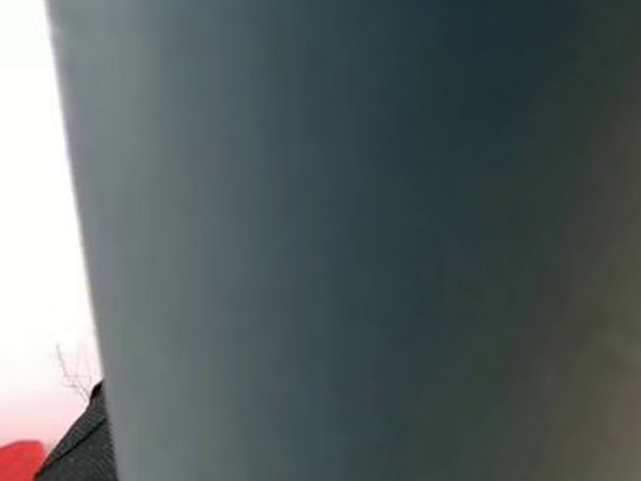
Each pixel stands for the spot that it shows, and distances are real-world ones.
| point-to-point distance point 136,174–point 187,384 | 1.7cm |
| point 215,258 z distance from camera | 4.5cm |
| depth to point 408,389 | 4.7cm |
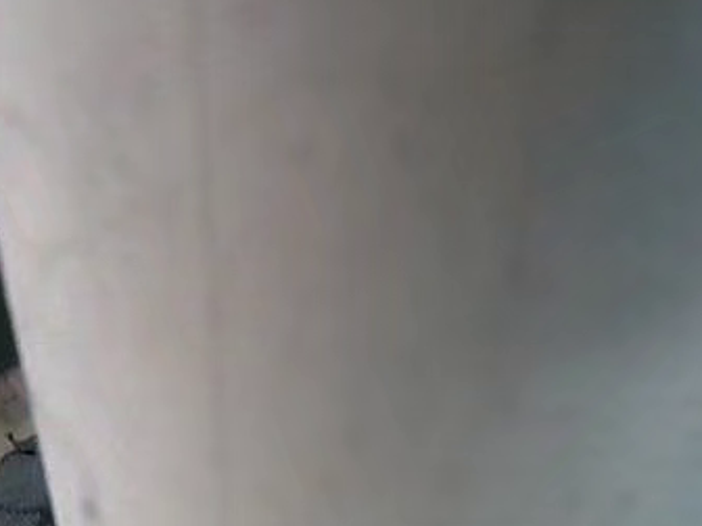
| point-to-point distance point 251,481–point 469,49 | 2.6cm |
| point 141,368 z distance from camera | 4.7cm |
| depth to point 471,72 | 3.9cm |
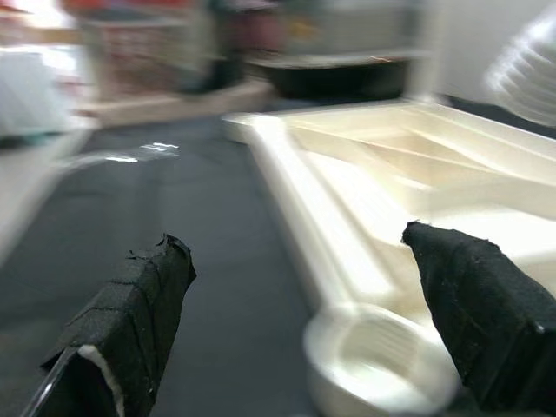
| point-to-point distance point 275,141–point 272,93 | 43.3cm |
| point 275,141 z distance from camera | 43.0cm |
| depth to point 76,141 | 63.7cm |
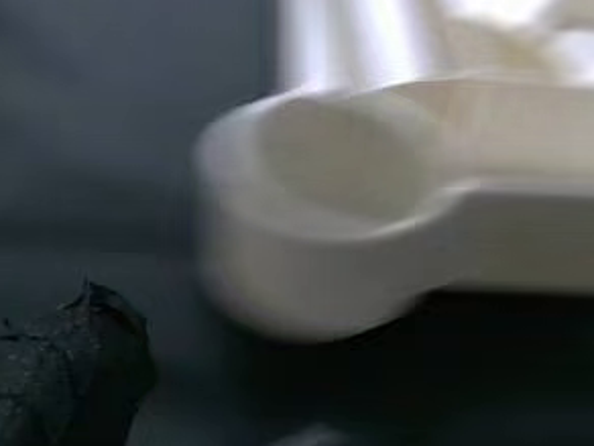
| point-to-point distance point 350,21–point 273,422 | 11.9cm |
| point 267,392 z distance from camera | 18.4cm |
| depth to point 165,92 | 26.1cm |
